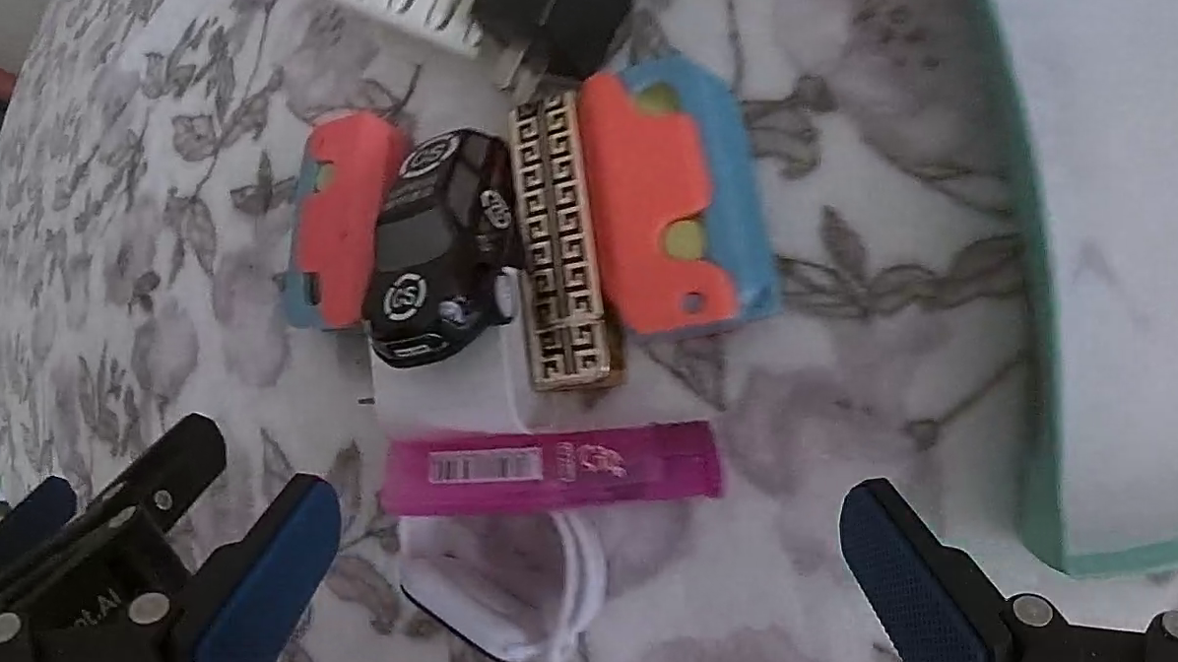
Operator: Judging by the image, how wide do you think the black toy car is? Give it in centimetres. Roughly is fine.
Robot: 4
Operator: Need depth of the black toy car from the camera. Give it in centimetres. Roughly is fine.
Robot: 13
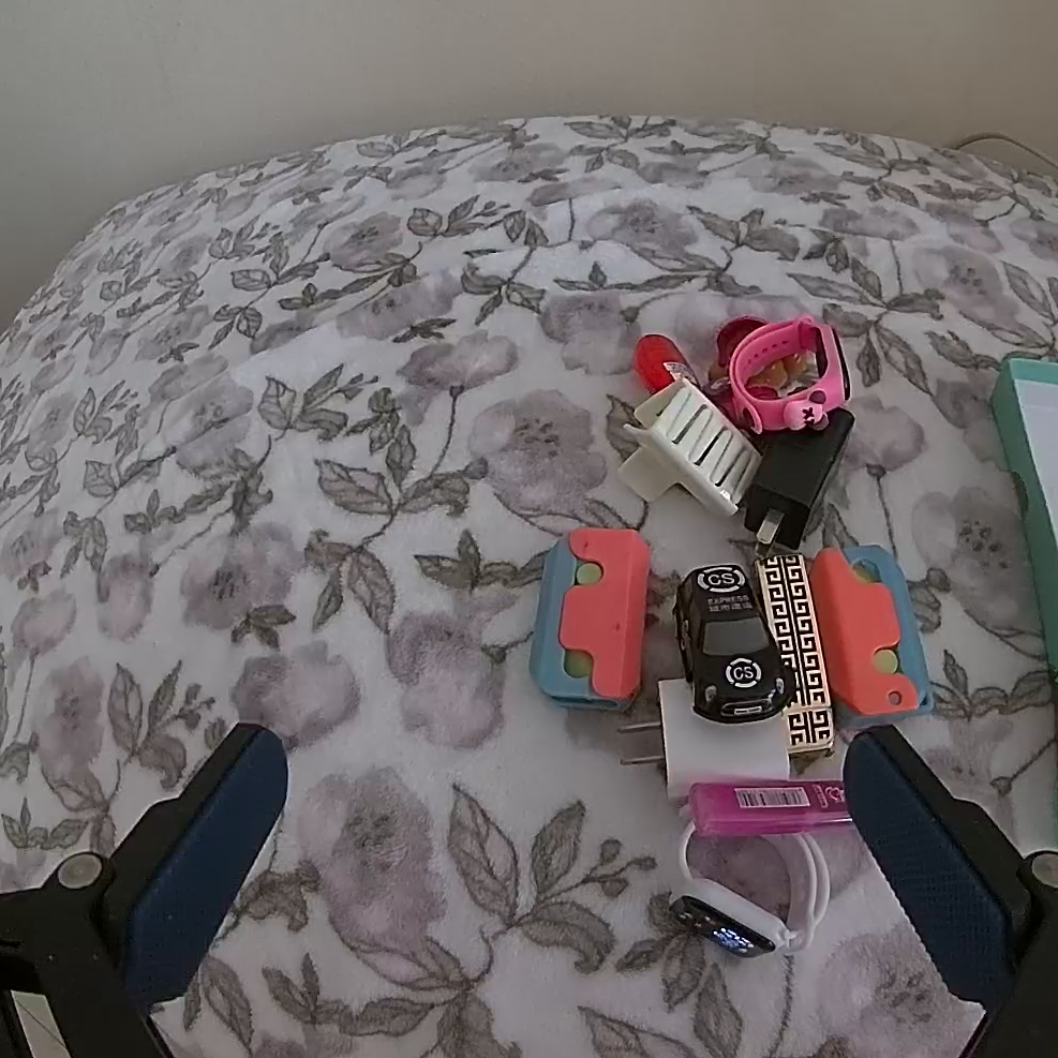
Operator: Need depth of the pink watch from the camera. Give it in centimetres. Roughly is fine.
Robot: 27
